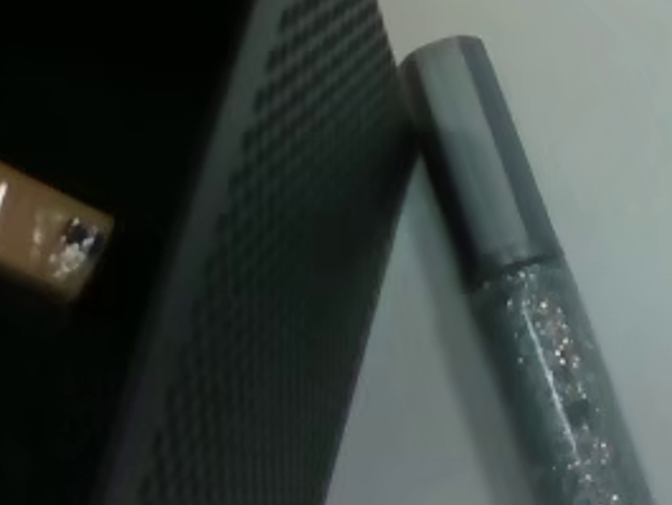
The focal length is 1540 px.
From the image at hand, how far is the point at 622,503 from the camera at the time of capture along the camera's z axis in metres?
0.192

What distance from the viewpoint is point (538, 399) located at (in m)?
0.196

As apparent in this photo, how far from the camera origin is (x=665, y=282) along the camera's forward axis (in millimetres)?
206

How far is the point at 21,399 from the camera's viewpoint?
8.34 inches

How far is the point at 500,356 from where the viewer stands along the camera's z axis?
0.198 metres

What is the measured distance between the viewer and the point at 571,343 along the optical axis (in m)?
0.199

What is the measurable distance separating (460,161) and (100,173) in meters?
0.051

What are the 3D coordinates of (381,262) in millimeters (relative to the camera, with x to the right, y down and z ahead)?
(6, 1, 206)

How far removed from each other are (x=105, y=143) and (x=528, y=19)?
0.062 meters

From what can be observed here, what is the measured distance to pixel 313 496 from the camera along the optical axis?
199mm

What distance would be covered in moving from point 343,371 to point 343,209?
0.095 feet

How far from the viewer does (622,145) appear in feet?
0.689

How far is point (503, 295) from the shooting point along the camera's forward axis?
20.0cm

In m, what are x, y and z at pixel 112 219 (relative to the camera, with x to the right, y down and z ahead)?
(-0.028, -0.004, 0.198)

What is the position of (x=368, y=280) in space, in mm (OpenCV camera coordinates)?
(4, 4, 202)

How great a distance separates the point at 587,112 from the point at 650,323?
0.099 ft
